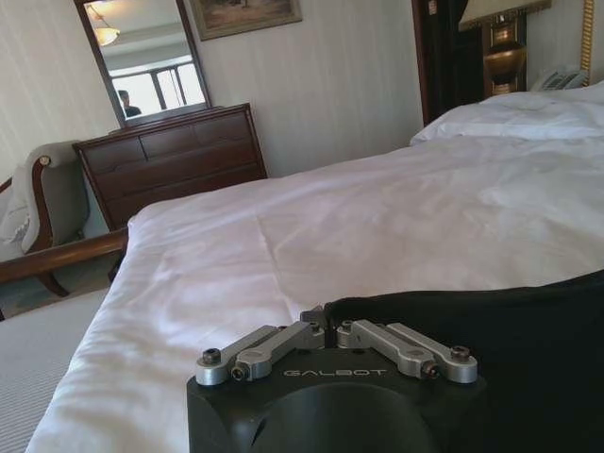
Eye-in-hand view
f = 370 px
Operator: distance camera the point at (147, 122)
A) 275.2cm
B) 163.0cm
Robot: A
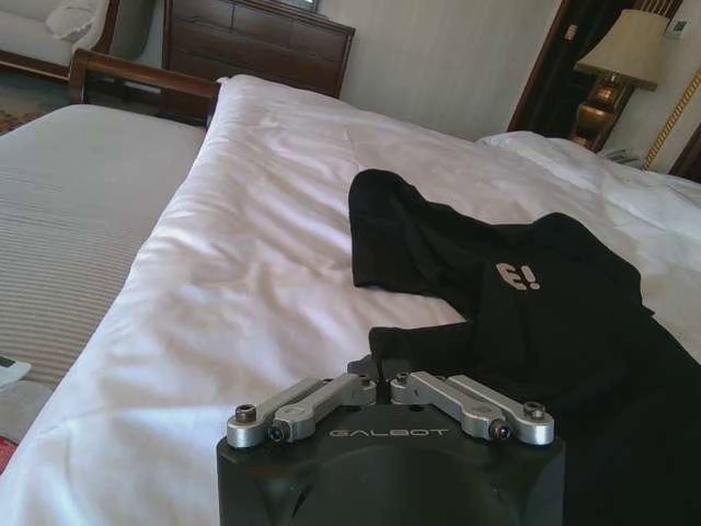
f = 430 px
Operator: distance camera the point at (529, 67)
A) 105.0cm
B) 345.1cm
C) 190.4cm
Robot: B
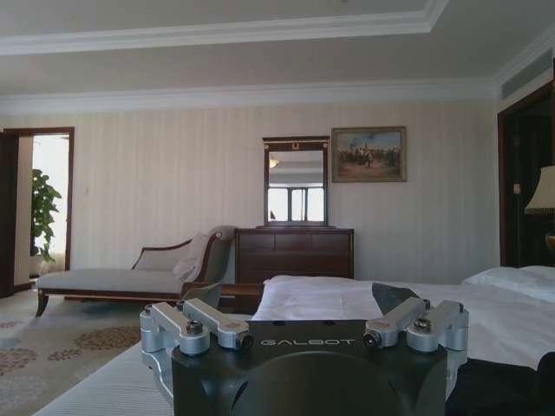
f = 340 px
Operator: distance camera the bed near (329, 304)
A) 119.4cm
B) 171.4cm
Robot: A
